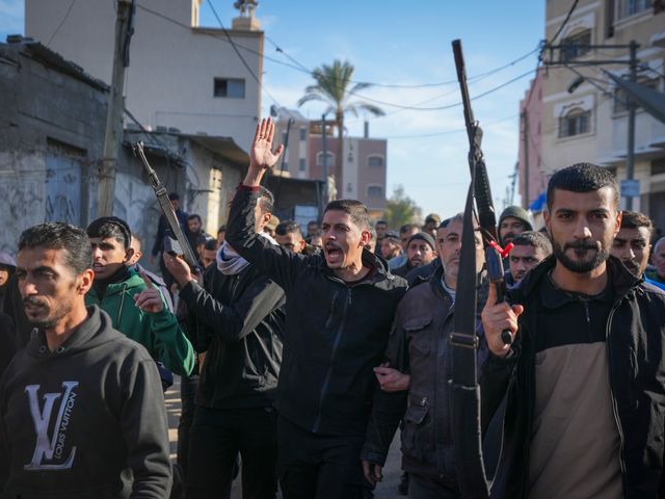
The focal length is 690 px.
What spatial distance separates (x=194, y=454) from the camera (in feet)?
14.3

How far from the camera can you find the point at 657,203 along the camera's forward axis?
25.9 m

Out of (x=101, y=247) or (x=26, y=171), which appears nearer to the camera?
(x=101, y=247)

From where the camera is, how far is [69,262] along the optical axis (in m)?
2.97

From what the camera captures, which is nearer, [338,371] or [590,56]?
[338,371]

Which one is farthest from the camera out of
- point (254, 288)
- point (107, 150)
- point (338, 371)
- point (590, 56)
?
point (590, 56)

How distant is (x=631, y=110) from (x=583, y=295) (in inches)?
726

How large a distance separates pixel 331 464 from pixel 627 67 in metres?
28.0

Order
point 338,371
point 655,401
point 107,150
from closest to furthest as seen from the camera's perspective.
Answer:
point 655,401 < point 338,371 < point 107,150

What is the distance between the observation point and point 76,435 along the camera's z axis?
277cm

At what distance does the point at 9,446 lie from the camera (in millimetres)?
2896

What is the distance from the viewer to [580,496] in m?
2.68

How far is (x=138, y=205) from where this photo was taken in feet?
62.2

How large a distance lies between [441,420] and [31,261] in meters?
2.05

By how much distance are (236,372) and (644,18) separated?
26.3m

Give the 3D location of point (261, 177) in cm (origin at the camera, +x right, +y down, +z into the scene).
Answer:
(-42, -42, 403)

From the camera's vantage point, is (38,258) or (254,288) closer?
(38,258)

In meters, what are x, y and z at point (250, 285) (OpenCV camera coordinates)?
(-0.54, 0.24, 4.54)

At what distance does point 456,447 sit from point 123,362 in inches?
56.3

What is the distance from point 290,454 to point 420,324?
1.03 meters

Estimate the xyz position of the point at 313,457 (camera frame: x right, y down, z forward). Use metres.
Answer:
(-0.10, 1.13, 3.73)

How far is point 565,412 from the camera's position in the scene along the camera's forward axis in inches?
107

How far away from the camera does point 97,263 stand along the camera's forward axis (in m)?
4.18
